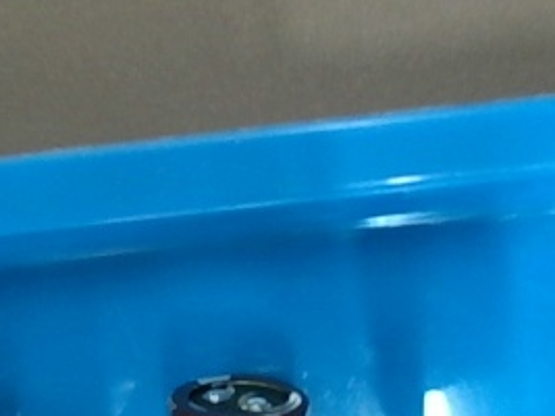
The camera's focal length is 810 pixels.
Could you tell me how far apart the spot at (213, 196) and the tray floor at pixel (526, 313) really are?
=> 8.0 centimetres
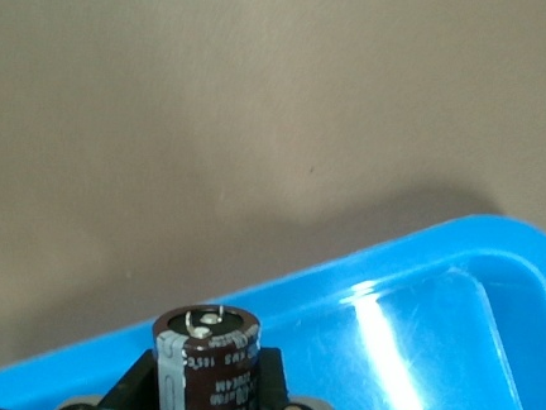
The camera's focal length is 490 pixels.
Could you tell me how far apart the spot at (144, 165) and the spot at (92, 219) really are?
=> 3.3 centimetres
